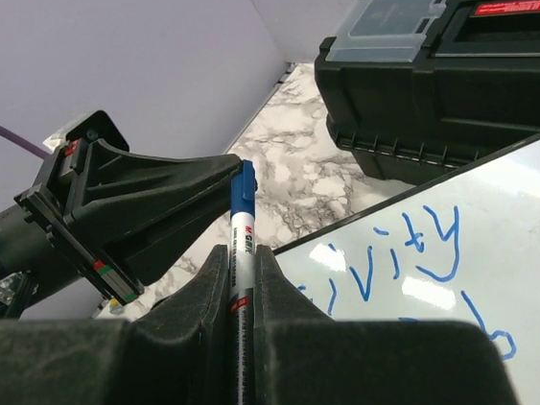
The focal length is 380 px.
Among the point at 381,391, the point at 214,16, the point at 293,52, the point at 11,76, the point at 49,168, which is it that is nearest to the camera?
the point at 381,391

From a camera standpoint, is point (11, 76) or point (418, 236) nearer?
point (418, 236)

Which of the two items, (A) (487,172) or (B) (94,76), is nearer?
(A) (487,172)

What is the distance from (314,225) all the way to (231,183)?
0.399m

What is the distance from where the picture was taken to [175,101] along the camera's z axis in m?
0.728

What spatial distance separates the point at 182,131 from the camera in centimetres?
75.8

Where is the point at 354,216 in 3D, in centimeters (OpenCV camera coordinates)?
(7.4, 1.2, 33.2)

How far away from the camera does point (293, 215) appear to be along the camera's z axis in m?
0.598

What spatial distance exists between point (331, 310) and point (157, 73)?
1.815 feet

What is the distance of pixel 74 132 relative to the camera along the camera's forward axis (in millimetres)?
211

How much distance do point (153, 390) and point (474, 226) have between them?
0.321 metres

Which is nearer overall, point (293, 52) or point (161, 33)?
point (161, 33)

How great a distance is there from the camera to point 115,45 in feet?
2.049

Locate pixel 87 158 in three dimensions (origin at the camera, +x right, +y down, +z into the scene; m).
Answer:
(-0.092, -0.022, 0.188)

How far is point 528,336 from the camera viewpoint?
282 millimetres

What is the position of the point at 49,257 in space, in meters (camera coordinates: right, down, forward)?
(-0.117, 0.029, 0.196)

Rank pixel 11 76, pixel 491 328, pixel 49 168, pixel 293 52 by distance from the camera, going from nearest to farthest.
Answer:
1. pixel 49 168
2. pixel 491 328
3. pixel 11 76
4. pixel 293 52

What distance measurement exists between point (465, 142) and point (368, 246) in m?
0.153

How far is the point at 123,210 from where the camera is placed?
0.178 meters

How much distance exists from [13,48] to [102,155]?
488 millimetres

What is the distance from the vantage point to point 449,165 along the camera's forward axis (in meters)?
0.392

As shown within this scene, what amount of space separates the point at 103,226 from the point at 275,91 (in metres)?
0.710

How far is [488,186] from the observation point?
0.991 ft
